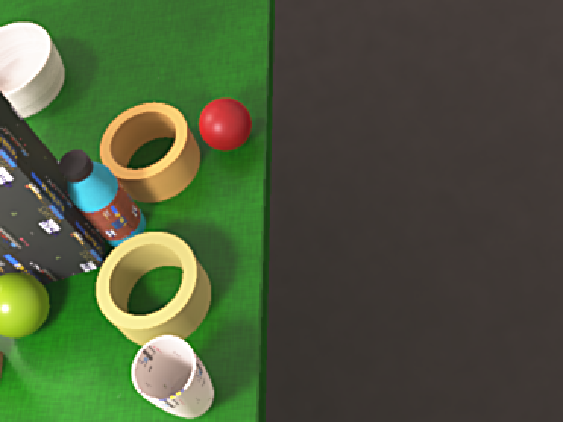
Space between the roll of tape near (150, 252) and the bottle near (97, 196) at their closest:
27 millimeters
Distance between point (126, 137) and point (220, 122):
122 millimeters
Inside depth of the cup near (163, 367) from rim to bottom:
77 millimeters
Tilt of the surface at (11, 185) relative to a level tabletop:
90 degrees
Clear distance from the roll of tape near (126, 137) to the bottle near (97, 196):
10 millimeters
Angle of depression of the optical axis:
57 degrees
